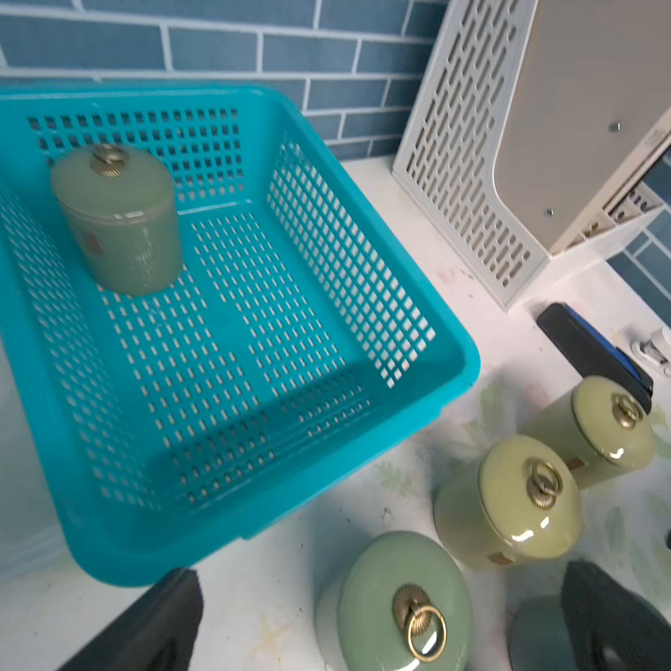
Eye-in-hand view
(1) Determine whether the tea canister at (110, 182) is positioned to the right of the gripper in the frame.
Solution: no
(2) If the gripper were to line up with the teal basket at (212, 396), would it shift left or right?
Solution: left
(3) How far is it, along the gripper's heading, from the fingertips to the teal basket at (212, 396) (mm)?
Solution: 213 millimeters
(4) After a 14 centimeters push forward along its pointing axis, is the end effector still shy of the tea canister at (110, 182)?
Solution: yes
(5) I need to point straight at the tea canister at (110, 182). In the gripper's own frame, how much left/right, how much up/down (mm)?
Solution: 203 millimeters left; 65 millimeters up
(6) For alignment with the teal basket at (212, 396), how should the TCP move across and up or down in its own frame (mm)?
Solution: 143 millimeters left; 90 millimeters down
